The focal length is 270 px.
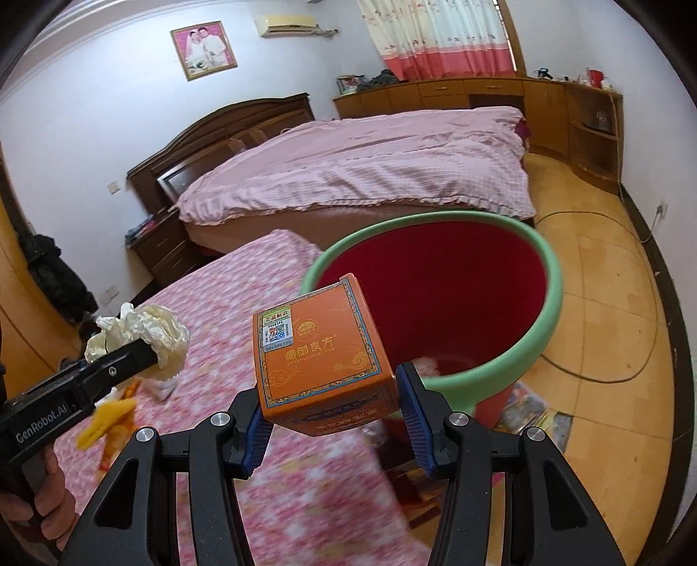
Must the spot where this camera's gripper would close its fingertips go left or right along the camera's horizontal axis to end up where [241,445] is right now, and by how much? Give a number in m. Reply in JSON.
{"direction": "left", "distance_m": 0.031}

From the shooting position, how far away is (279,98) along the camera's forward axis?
2.184m

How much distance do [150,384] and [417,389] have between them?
291 millimetres

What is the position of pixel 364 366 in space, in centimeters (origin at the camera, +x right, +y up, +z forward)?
(0.7, -2.1, 8.0)

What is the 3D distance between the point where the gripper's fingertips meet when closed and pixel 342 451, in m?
0.073

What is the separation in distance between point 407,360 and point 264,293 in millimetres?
247

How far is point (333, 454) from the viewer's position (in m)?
0.159

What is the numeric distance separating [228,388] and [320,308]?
0.612ft

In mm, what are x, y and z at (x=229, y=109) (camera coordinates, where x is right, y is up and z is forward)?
(-1027, 1710, 1841)

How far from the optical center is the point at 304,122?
2.452 m

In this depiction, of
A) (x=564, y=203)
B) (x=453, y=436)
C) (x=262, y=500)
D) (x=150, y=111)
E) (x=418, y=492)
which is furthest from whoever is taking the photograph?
(x=150, y=111)

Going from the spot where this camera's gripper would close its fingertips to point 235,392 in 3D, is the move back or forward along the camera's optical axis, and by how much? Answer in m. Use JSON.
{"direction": "forward", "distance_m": 0.093}

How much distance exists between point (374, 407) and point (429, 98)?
3.125m

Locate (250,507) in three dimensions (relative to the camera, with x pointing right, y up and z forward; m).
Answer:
(-0.065, -0.147, 0.138)

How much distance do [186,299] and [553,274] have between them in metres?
0.479

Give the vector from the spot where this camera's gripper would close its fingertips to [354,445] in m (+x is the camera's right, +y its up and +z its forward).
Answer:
(0.007, -0.063, 0.033)

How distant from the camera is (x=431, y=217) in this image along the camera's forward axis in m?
0.313

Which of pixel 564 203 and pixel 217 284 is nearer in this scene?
pixel 217 284

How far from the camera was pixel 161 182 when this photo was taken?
156.7cm

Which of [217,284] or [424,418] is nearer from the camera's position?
[424,418]

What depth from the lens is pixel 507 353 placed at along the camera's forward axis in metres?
0.145

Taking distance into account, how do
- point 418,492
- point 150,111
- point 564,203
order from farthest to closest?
point 150,111
point 564,203
point 418,492

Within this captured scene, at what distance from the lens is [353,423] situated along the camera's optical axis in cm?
10.8

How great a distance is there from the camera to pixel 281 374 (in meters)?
0.084

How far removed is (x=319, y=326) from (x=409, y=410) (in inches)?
1.75

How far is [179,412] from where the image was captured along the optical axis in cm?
22.1

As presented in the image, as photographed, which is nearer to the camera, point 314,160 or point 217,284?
point 217,284
